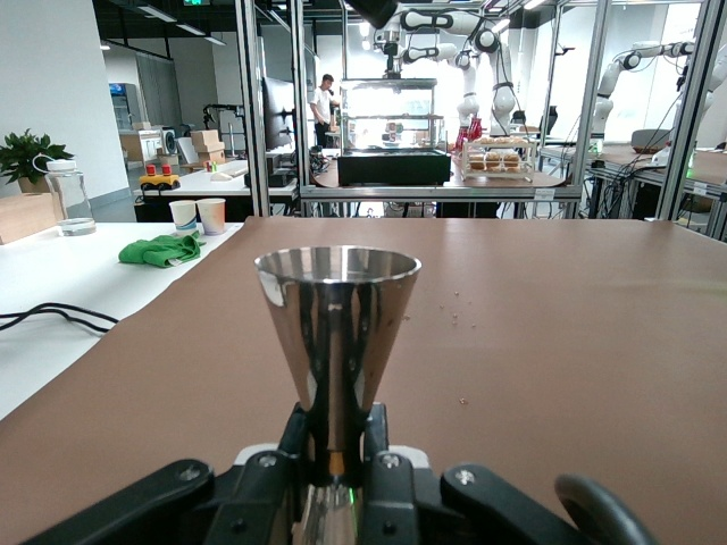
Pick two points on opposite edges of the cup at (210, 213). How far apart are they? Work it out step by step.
True size ≈ 9.6 cm
Opposite edges: (210, 198), (210, 234)
Size in the image = 234 - 198 = 36 px
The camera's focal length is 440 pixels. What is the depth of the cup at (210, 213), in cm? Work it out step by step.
Distance from the camera = focal length × true size / size in the image = 440 × 9.6 / 36 = 117.3 cm
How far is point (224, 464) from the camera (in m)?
0.386
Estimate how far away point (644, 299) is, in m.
0.724
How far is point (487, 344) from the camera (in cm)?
58.8
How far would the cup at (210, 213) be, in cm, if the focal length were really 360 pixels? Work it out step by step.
Distance from the camera = focal length × true size / size in the image = 360 × 9.6 / 36 = 96.0 cm
